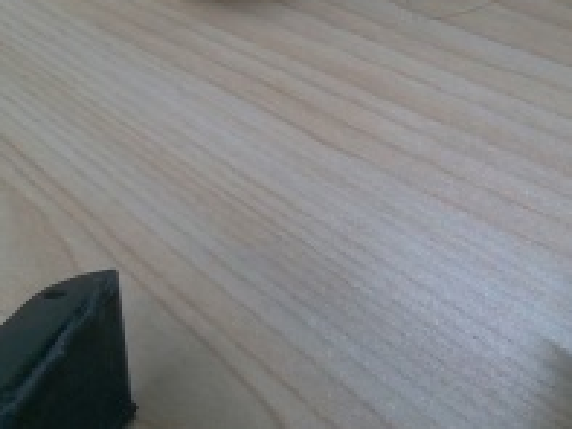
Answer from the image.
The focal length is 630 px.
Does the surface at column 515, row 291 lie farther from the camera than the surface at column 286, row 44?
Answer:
no
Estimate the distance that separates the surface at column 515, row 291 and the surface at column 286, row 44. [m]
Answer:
~0.074 m
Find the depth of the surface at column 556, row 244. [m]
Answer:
~0.114 m
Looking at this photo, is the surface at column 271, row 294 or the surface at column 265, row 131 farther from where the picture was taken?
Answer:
the surface at column 265, row 131
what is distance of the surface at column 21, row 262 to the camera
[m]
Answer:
~0.116 m
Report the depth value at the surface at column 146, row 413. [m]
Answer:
~0.099 m
